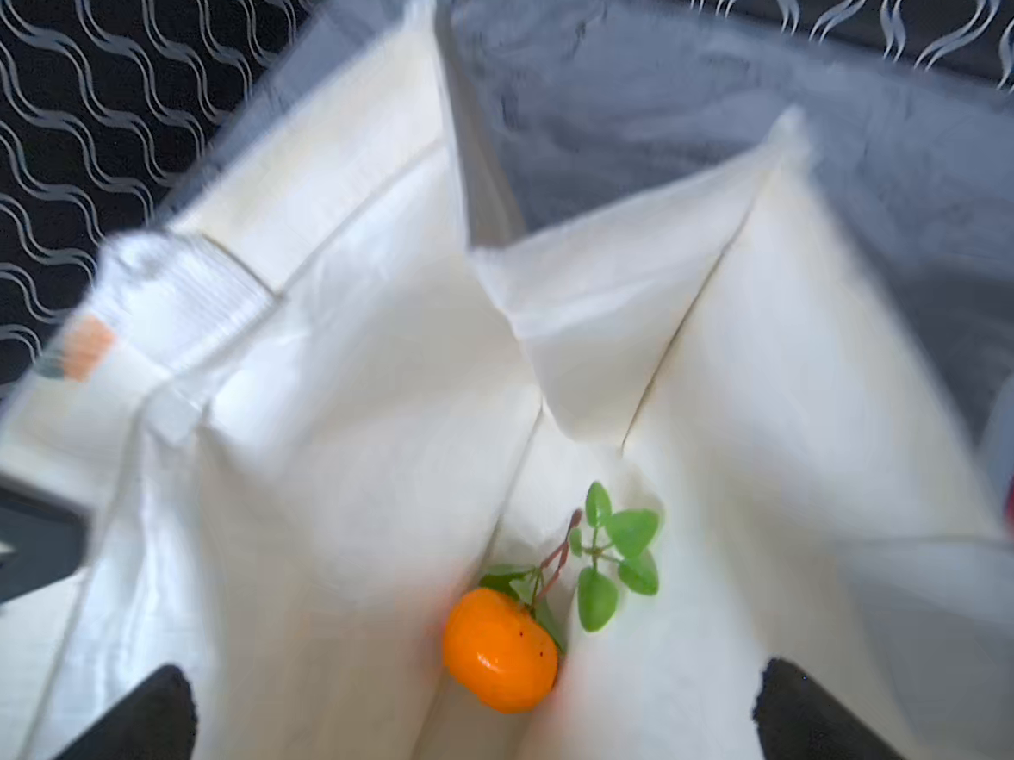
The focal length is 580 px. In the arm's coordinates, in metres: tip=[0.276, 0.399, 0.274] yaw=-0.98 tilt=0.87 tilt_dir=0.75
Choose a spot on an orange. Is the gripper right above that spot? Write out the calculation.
Orange: pixel (496, 647)
Where the gripper would land: (548, 644)
Gap right in the picture ≈ -0.026 m
Gap up in the picture ≈ -0.001 m
Picture right, in the arm's axes = (cos(yaw), sin(yaw)) = (cos(-0.98), sin(-0.98)) = (0.557, -0.830)
Picture up, in the arm's axes = (-sin(yaw), cos(yaw)) = (0.830, 0.557)
Move = gap right * picture right + gap up * picture up = -0.026 * (0.557, -0.830) + (-0.001) * (0.830, 0.557) = (-0.015, 0.021) m
New position = tip + move = (0.276, 0.399) + (-0.015, 0.021) = (0.261, 0.420) m
Distance to move = sqrt((-0.015)^2 + 0.021^2) = 0.026 m
Lined up (within 0.02 m)? 0.026 >= 0.02, so no
